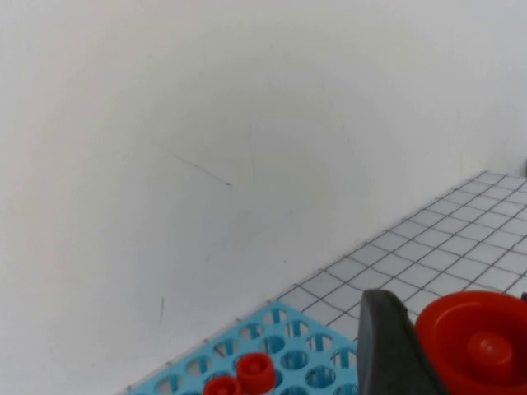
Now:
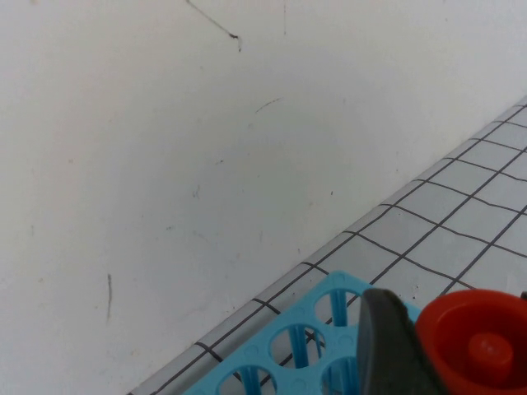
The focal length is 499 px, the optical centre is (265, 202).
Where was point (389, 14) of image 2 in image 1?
[314, 167]
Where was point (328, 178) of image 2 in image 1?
[280, 253]
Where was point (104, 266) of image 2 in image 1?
[160, 294]
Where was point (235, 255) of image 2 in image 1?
[225, 294]
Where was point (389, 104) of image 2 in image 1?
[318, 212]
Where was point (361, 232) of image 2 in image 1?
[301, 285]
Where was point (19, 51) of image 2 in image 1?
[137, 202]
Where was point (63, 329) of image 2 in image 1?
[139, 324]
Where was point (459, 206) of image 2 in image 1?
[360, 272]
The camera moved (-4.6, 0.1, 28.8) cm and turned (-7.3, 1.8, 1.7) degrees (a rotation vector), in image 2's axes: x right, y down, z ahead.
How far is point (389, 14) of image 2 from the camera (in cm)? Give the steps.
Same point in image 1: (314, 167)
Lens distortion: small
Corrected for the turn = (314, 167) rotated by (7.3, -1.8, -1.7) degrees = (297, 101)
Parallax in x = 297 - 389 = -92 px
Pixels from centre = 297 - 265 = 32 px
Depth = (focal length × move right - pixels from centre × move ahead) / parallax = (499 × (-4.6) - 32 × 28.8) / (-92) = (-2295.4 - 921.6) / (-92) = -3217 / (-92) = 35.0 cm
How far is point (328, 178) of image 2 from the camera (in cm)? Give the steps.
Same point in image 1: (280, 253)
Lens distortion: small
Corrected for the turn = (280, 253) rotated by (7.3, -1.8, -1.7) degrees = (265, 189)
Parallax in x = 265 - 328 = -63 px
Pixels from centre = 265 - 265 = 0 px
Depth = (focal length × move right - pixels from centre × move ahead) / parallax = (499 × (-4.6) - 0 × 28.8) / (-63) = (-2295.4 - 0) / (-63) = -2295.4 / (-63) = 36.4 cm
